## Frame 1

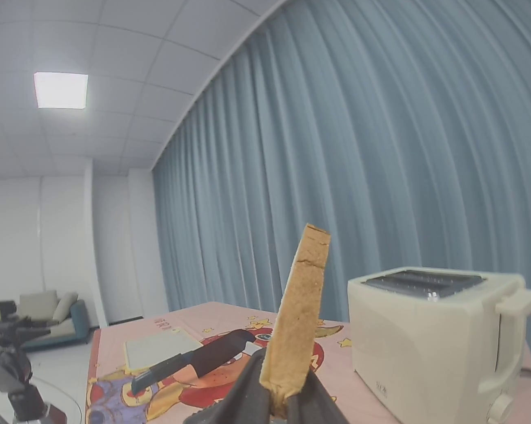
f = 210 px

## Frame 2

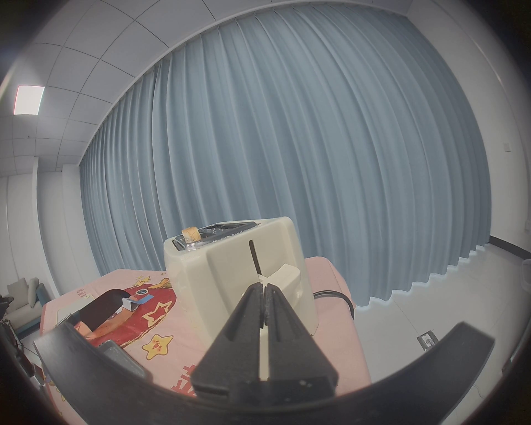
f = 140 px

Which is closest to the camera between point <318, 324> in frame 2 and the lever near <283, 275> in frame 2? The lever near <283, 275> in frame 2.
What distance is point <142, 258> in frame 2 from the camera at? 1.18 m.
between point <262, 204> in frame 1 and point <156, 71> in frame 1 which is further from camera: Point <156, 71> in frame 1.
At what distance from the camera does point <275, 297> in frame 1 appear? 1.30 m.
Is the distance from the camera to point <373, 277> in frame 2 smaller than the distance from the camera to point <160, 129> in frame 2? Yep.
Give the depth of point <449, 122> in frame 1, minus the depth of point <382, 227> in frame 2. -0.10 m.
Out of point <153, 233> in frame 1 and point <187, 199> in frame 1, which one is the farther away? Point <153, 233> in frame 1.
